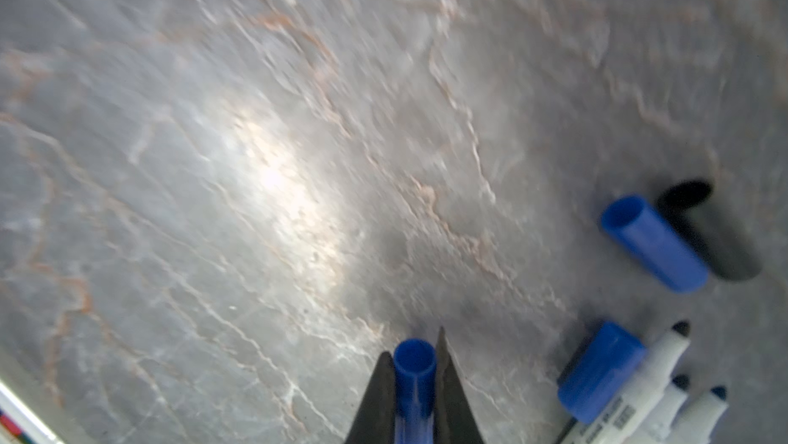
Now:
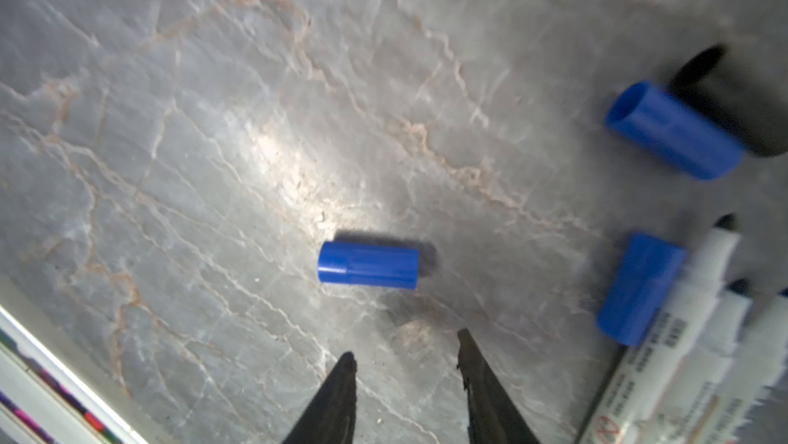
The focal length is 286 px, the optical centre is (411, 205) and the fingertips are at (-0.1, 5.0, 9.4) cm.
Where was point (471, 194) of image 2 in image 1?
[467, 261]
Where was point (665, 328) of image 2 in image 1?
[617, 411]
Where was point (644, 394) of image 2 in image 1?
out of view
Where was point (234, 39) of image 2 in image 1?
[249, 61]
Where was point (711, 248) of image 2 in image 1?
[666, 349]
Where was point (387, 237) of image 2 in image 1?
[377, 287]
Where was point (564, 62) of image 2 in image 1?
[573, 159]
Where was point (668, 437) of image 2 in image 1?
out of view
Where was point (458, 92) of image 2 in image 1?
[472, 165]
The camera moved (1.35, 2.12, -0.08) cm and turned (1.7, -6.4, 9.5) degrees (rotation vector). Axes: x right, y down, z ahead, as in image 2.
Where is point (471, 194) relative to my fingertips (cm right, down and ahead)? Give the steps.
In image 1: (467, 261)
Lens distortion: small
Without the rotation = (467, 261) rotated by (-1.7, 6.4, -9.5) degrees = (511, 259)
Disparity in y = 259 - 194 = 65 px
Pixels from centre = 259 - 205 = 54 px
Depth = (focal length * move down - pixels from centre * move ahead) / disparity = (286 * 2.12 - 54 * (-0.08)) / 65 = (606.32 - (-4.32)) / 65 = 610.64 / 65 = 9.4 cm
Right of the camera = (x - centre x) * depth / focal length = (471 - 411) * 9.4 / 286 = 2.0 cm
Down from the camera = (y - centre y) * depth / focal length = (194 - 205) * 9.4 / 286 = -0.4 cm
From the fingertips = (right, down, depth) - fingertips = (2.0, -0.4, 9.4) - (-0.1, 5.0, 9.4) = (2.1, -5.4, 0.0) cm
If I closed now, would that point be between the fingertips? no
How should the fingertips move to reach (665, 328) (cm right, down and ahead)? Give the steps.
In image 1: (617, 411)
Lens distortion: small, but non-square pixels can throw off triangulation
Estimated depth: about 9.4 cm
Right of the camera: about 8.4 cm
Down from the camera: about 3.8 cm
From the fingertips = (right, down, depth) - fingertips = (8.4, 3.8, 9.4) - (-0.1, 5.0, 9.4) = (8.5, -1.2, 0.0) cm
If I closed now, would that point be between the fingertips? no
